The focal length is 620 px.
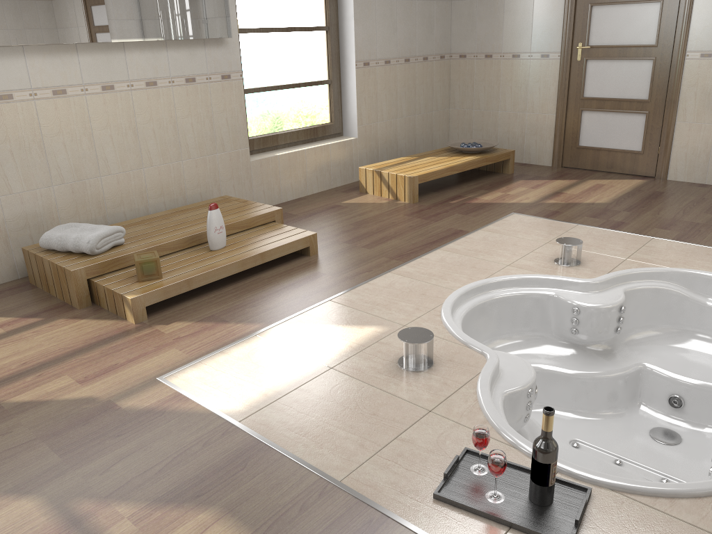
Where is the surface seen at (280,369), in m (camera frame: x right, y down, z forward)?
(-0.32, 0.43, 2.58)

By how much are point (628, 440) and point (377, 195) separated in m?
2.88

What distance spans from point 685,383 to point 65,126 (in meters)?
3.75

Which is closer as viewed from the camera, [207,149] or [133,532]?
[133,532]

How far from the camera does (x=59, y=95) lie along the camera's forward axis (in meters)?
3.63

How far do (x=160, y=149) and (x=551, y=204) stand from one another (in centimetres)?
293

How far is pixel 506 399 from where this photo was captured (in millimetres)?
2452

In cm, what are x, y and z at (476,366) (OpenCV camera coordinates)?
(50, 41, 255)

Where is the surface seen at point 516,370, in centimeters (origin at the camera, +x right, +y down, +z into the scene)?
(67, 44, 260)

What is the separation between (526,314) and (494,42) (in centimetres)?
372

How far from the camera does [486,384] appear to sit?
7.81 ft

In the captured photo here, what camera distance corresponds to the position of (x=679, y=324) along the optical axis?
344cm

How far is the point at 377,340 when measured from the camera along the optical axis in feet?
9.16

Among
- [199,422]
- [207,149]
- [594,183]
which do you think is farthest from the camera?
[594,183]

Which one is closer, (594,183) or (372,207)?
(372,207)

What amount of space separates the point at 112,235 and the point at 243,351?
1.23 m

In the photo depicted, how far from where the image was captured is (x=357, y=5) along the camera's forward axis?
5306 mm

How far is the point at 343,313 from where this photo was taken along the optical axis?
3065 mm

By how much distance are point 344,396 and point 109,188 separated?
245 cm

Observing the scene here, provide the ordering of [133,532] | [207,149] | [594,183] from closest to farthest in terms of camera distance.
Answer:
[133,532] → [207,149] → [594,183]

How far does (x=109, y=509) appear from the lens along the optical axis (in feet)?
6.04

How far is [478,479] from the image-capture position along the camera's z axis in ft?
6.21

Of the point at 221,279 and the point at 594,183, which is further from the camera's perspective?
the point at 594,183
